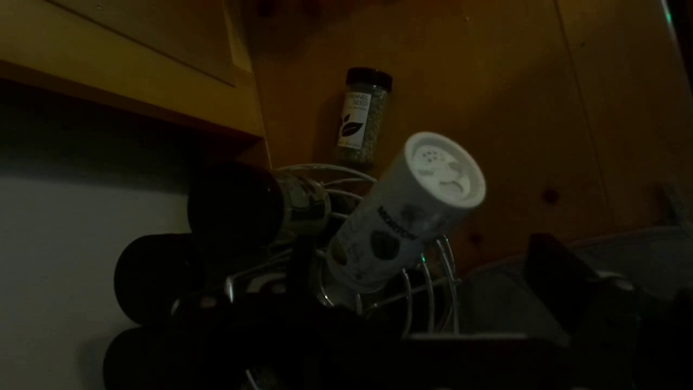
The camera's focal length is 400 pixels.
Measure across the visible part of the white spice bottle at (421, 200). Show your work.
Actual size ≈ 9.2 cm
Edge pixels: (354, 290), (462, 147)
Size in pixels = √((462 - 354)² + (290 - 147)²) = 179 px
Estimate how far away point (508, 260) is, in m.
0.366
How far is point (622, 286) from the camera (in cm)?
11.5
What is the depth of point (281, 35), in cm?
43.6
